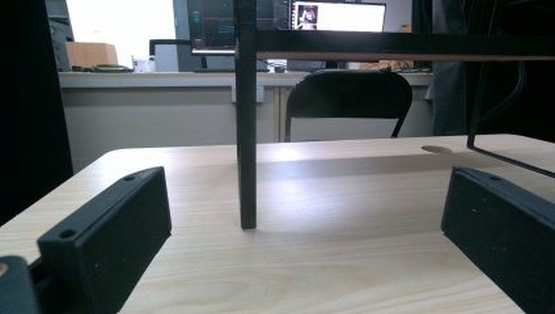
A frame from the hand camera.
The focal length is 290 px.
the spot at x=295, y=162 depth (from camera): 49 cm.
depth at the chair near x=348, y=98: 93 cm.
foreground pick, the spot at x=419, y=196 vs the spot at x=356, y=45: The spot at x=356, y=45.
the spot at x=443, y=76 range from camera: 140 cm.
